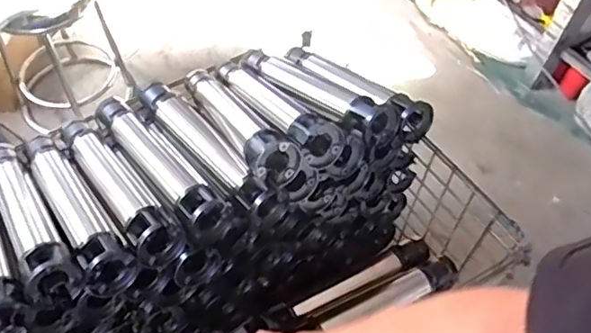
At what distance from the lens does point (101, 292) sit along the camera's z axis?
77.3 cm

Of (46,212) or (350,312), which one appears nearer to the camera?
(46,212)

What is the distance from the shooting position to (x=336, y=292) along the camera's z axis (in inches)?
45.27

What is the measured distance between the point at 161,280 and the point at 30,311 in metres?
0.185

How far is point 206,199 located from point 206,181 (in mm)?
75

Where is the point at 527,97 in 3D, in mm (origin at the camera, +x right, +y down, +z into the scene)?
(869, -258, 2130)

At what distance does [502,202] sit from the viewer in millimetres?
1856

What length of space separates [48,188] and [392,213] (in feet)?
2.236

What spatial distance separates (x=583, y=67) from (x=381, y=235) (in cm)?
110.9

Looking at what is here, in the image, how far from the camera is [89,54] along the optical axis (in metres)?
2.023

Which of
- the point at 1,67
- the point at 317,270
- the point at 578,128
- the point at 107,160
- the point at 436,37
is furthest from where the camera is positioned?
the point at 436,37

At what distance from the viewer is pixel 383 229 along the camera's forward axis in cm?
124.8

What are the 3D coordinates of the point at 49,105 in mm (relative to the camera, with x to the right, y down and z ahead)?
(-821, -203, 1847)

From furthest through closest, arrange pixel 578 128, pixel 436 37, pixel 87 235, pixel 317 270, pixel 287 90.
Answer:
pixel 436 37 > pixel 578 128 > pixel 317 270 > pixel 287 90 > pixel 87 235

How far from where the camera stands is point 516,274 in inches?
36.12

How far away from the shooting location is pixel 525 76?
2131mm

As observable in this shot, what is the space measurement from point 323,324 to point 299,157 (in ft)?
1.094

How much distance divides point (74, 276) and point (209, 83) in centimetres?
45.4

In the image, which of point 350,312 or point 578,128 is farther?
point 578,128

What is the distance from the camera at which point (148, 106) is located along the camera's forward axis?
101.0 centimetres

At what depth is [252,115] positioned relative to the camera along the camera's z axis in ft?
3.041

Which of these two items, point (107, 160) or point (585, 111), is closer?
point (107, 160)

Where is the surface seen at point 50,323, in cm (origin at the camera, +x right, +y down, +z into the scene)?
(-34.0, 21.8, 77.0)
